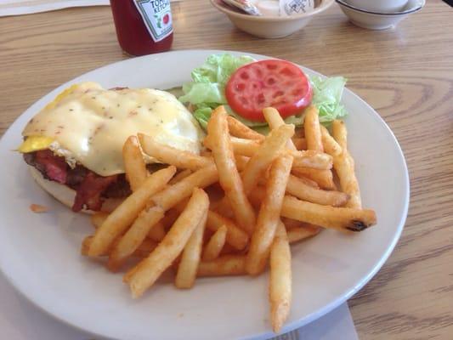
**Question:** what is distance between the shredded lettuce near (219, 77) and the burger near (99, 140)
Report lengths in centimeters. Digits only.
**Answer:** 15.9

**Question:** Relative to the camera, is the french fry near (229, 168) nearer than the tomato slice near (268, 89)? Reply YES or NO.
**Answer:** YES

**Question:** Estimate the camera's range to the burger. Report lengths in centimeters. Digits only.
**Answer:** 49.5

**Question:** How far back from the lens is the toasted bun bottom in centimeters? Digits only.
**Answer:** 50.1

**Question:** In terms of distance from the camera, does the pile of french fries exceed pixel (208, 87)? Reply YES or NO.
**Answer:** NO

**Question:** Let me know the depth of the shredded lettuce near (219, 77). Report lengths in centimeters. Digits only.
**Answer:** 61.0

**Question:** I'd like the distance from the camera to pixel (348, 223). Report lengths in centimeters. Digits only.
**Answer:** 42.3

